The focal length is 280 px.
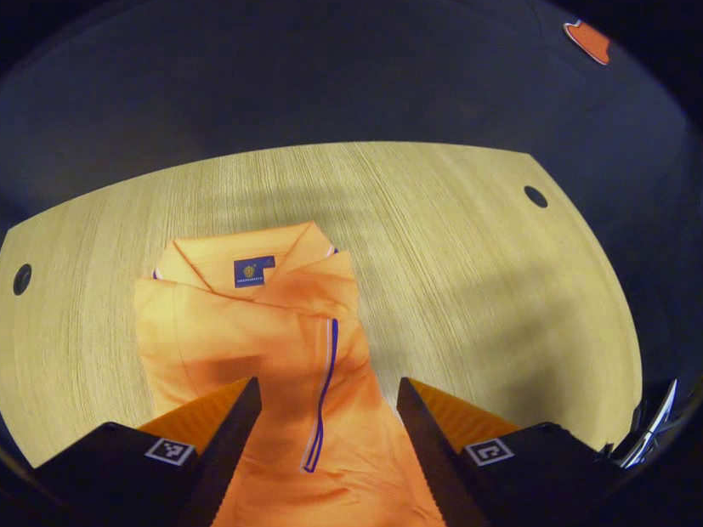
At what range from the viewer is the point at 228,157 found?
0.342 meters

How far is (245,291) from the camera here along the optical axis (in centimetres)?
24.0

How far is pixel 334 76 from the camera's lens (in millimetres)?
257

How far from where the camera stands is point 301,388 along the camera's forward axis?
0.199m

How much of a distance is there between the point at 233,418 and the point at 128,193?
0.393m

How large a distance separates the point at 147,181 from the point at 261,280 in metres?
0.276

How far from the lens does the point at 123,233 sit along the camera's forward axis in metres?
0.257

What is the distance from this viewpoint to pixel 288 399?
193mm

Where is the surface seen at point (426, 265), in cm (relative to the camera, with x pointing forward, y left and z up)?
(28.1, -7.9, -0.2)

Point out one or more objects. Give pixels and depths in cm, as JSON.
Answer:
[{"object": "shirt", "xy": [259, 336], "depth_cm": 21.6}, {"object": "worktop", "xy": [463, 268], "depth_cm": 27.9}]

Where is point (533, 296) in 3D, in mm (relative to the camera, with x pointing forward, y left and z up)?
(263, -213, -40)

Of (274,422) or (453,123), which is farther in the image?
(453,123)

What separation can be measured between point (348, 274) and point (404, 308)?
0.210ft

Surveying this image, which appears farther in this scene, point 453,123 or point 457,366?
point 453,123

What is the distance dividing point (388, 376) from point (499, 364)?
11.3 centimetres

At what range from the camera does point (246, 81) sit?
0.759 feet

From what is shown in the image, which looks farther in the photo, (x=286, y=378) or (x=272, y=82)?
(x=272, y=82)

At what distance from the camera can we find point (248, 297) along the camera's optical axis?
23.7 centimetres
